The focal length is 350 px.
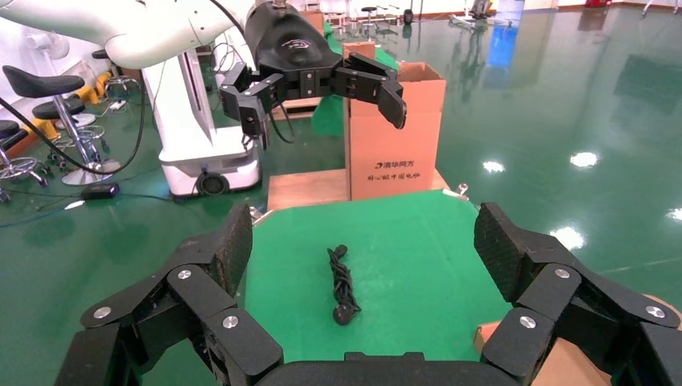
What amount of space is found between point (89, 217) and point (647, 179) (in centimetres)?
159.5

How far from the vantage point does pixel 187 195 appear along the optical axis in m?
1.020

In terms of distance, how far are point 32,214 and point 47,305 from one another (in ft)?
1.383

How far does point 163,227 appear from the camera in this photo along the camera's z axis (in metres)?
0.919

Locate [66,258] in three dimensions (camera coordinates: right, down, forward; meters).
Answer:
(-0.662, 0.148, 0.830)

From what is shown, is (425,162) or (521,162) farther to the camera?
(521,162)

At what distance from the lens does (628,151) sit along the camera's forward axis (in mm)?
1158

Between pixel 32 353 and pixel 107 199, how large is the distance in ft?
1.688

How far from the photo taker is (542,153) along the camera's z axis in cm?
116.2

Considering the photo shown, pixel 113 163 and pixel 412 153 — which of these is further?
pixel 113 163

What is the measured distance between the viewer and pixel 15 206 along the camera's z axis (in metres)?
1.025

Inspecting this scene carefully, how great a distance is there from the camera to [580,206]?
921mm

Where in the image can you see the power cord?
[343,283]

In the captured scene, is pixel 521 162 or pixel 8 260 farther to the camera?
pixel 521 162

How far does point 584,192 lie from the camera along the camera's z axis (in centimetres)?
97.3

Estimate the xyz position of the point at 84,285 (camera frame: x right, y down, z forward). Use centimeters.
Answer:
(-56.5, 19.3, 75.9)

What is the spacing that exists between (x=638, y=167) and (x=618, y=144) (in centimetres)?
16.7

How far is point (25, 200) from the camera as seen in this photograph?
1046 mm
